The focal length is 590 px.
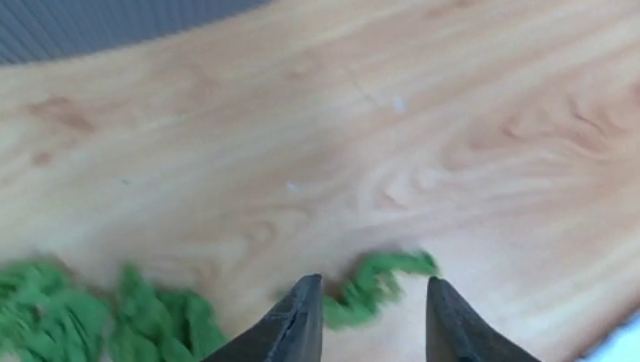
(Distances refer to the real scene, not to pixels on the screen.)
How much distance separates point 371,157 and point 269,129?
0.159 feet

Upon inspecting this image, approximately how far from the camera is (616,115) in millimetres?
299

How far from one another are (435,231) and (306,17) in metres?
0.117

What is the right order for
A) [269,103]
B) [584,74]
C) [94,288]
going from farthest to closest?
[584,74] > [269,103] > [94,288]

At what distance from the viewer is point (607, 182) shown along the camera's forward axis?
0.292 metres

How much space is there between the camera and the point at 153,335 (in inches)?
9.12

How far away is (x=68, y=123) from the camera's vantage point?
0.844 ft

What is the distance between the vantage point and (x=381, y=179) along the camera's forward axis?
0.274m

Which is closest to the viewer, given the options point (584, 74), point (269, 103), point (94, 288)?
point (94, 288)

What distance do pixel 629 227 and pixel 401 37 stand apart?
152mm

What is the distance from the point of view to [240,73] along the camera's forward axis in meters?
0.272

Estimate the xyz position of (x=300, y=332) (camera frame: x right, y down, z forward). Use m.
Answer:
(-0.003, 0.028, 0.106)

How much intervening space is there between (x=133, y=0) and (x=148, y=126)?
0.186 feet

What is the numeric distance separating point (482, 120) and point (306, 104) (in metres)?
0.087

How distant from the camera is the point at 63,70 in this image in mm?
261

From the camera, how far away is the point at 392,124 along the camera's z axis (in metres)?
0.279

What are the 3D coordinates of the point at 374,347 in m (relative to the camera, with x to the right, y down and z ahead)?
(0.025, 0.075, 0.262)

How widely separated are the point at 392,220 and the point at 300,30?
0.097m

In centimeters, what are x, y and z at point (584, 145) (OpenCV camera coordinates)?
(13.6, -1.8, 29.3)

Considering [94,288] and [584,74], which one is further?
[584,74]

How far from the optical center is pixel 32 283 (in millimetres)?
232

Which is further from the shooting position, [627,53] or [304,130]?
[627,53]
